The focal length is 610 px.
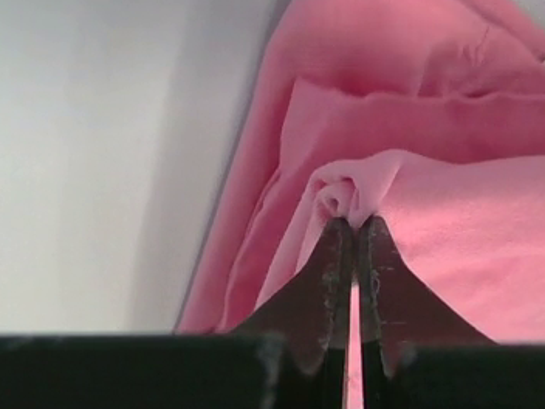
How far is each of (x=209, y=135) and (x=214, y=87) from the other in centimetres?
1.8

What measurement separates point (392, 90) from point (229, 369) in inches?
8.11

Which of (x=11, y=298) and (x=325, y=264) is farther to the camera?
(x=11, y=298)

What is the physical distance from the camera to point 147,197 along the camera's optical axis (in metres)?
0.210

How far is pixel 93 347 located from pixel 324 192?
11.9cm

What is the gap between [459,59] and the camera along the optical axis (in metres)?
0.236

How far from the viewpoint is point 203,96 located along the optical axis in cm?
19.4

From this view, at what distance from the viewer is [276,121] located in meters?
0.215

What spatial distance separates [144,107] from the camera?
188 millimetres

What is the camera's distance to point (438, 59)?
231 mm

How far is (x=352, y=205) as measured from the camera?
147mm

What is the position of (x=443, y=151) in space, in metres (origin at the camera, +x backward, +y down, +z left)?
(-0.246, -0.022, -0.070)

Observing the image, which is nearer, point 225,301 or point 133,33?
point 133,33

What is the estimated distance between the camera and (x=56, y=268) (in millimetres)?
215

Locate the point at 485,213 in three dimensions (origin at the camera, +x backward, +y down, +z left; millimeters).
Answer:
(-179, 2, -64)

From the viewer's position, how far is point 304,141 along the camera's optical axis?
0.217 m

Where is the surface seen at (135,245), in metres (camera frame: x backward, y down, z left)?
(-0.222, 0.013, 0.047)

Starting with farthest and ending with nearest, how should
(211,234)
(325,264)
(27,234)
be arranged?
(211,234)
(27,234)
(325,264)

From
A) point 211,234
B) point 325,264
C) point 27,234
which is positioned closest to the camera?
point 325,264

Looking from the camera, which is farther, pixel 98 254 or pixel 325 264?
pixel 98 254

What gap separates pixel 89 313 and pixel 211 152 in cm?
7.7

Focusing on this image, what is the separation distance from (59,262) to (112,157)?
44 mm

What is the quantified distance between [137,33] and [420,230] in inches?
3.75
